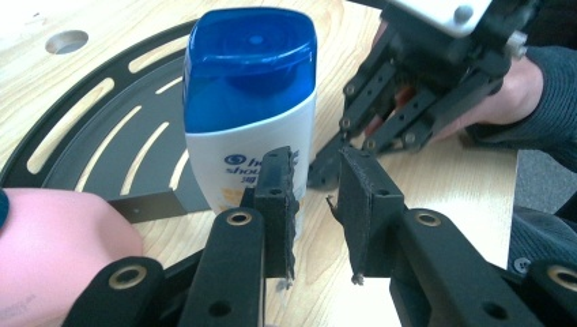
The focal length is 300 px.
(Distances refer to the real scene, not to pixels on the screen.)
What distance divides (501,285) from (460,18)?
4.86 inches

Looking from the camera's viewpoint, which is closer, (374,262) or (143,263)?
(143,263)

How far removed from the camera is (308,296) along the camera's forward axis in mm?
206

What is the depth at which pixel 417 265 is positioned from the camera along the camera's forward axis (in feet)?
0.208

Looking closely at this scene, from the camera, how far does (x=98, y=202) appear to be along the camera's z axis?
0.563 ft

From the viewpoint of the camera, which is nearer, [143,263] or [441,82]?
[143,263]

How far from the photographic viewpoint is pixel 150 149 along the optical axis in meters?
0.275

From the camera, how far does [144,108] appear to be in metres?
0.302

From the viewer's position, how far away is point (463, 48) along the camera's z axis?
0.154 metres

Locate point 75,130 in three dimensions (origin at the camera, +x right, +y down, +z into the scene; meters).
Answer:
(-0.202, -0.032, 0.278)

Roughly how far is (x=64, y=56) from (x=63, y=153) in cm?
15.8

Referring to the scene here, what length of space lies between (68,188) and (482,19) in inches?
12.33

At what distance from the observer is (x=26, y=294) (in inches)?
4.98

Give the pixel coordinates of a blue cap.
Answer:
(251, 64)

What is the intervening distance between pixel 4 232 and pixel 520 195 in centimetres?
116.1

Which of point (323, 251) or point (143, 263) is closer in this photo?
point (143, 263)

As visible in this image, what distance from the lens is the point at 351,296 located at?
20.6 centimetres

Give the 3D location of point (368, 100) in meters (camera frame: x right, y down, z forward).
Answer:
(0.050, -0.040, 0.185)
